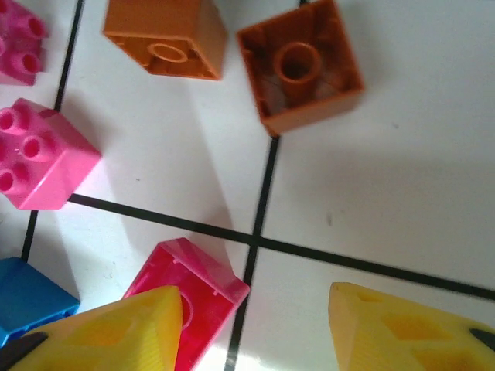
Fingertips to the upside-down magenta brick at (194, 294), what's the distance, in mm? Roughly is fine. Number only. 19
